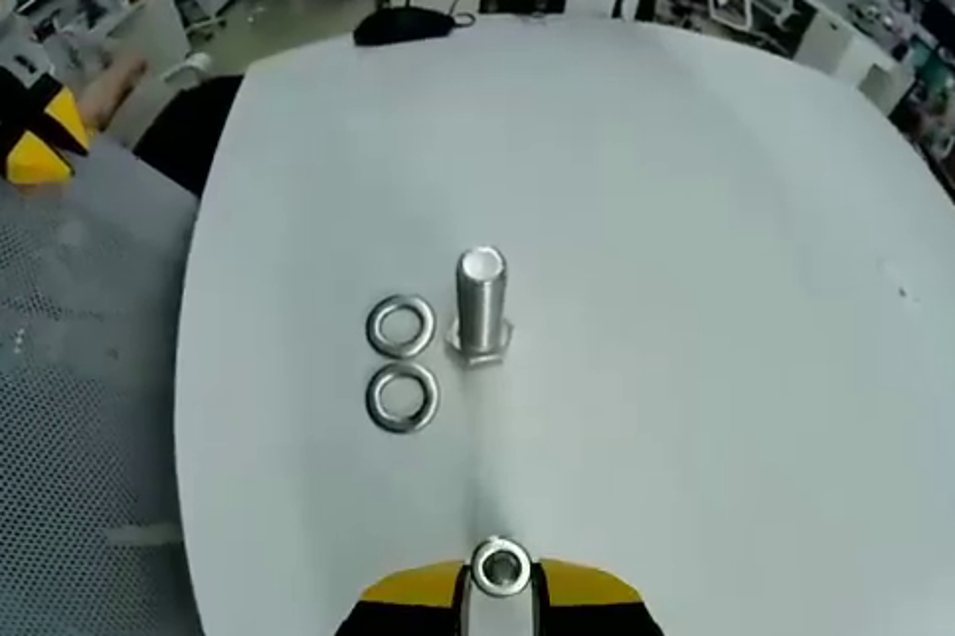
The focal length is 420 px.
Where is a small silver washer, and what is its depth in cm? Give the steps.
Location: (404, 301)
Opposite edges: (366, 326), (434, 326)
Size in the image = 434 - 366 = 68 px
Physical size ≈ 3.5 cm
Depth = focal length × physical size / size in the image = 420 × 3.5 / 68 = 21.6 cm
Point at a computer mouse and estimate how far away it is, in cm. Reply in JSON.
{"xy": [422, 22], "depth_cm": 32.8}
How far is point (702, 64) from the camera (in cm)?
36.0
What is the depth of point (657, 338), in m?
0.213
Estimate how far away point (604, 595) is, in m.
0.083
